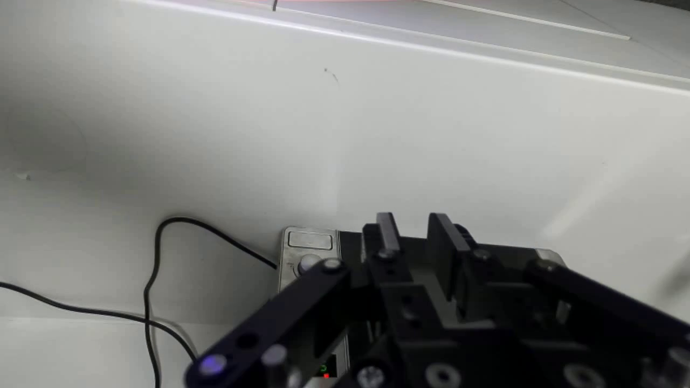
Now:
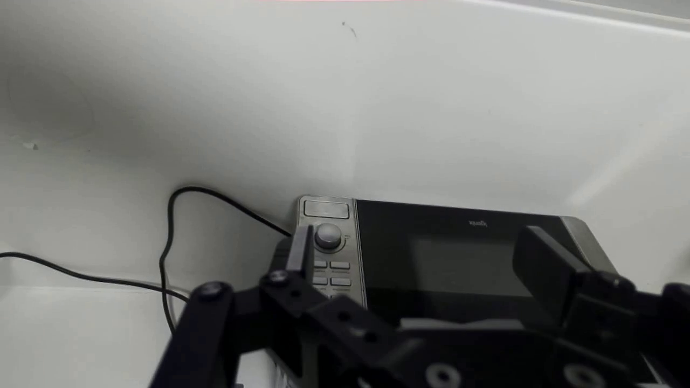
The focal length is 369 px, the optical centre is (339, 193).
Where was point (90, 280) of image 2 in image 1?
[73, 311]
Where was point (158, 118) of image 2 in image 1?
[149, 153]
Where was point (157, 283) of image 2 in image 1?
[141, 314]
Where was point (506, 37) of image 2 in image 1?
[474, 84]
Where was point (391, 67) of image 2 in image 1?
[369, 109]
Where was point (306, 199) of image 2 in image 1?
[291, 230]
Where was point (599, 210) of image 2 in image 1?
[572, 243]
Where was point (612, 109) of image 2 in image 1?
[575, 149]
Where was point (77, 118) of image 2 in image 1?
[71, 152]
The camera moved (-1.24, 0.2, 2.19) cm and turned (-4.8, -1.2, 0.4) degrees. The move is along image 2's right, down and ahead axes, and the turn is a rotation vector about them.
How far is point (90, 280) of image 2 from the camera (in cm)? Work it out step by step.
Match in image 1: (73, 311)
Lens distortion: small
Without the rotation = (73, 311) rotated by (4.8, 1.2, -0.4) degrees = (91, 278)
Shift in y = 278 - 280 = -2 px, too small to triangulate
Depth ≈ 63.8 cm
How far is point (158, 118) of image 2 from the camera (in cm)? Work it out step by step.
Match in image 1: (149, 153)
Lens distortion: small
Without the rotation = (149, 153) rotated by (4.8, 1.2, -0.4) degrees = (156, 123)
Shift in y = 123 - 118 = 5 px, too small to triangulate
Depth ≈ 41.9 cm
